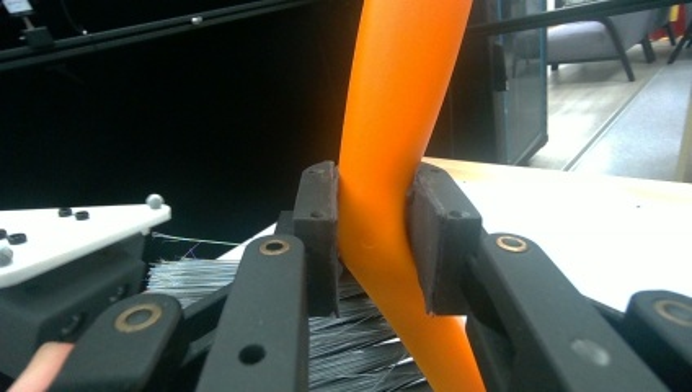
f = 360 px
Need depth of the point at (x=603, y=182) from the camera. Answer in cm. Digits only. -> 44.3
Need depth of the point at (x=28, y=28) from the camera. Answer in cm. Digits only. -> 79.3
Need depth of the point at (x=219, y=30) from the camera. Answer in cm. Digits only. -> 104.0
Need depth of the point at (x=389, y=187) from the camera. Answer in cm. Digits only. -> 9.2
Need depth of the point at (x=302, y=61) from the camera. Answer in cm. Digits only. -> 123.2
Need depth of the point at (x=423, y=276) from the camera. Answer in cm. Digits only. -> 8.8
